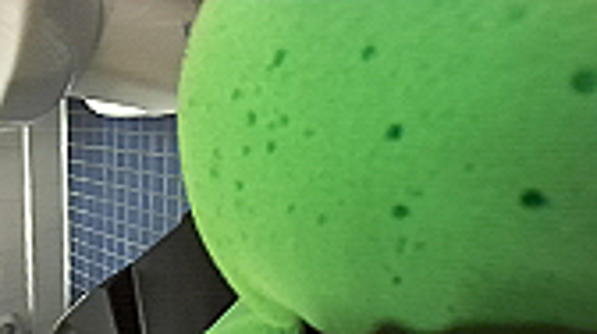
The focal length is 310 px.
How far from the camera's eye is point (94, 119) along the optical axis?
0.907 meters

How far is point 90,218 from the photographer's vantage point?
95.7 cm

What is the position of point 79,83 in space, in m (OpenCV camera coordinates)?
(-0.329, -0.135, 0.483)

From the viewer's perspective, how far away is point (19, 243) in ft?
3.044

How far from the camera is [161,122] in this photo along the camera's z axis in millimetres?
779

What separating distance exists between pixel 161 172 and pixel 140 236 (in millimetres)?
205

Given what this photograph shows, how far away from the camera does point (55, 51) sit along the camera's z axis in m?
0.396

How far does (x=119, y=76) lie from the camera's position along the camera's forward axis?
1.662ft

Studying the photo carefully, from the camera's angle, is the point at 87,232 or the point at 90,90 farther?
the point at 87,232

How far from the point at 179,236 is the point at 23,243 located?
0.839 m

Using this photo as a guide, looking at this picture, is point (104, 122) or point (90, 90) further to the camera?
point (104, 122)

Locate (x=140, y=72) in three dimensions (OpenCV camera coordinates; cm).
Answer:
(-25.5, -16.5, 52.7)

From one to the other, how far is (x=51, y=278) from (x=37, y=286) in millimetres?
40

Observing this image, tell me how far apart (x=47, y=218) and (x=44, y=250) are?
0.104m

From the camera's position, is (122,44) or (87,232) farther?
(87,232)

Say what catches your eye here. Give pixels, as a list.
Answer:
- bright green sponge (392, 161)

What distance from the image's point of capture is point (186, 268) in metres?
0.420

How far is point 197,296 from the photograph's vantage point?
0.402 m
